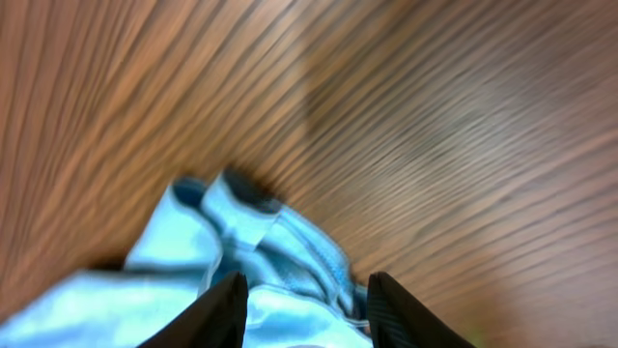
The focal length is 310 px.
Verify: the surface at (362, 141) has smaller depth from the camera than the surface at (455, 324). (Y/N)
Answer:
Y
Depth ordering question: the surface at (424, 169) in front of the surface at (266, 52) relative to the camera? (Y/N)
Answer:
N
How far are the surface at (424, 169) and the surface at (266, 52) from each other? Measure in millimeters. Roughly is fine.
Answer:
It's about 88 millimeters.
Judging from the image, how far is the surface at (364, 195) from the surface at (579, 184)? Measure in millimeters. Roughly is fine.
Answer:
Roughly 96 millimeters.
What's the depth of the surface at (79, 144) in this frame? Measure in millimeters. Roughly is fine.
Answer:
172 millimeters, roughly.
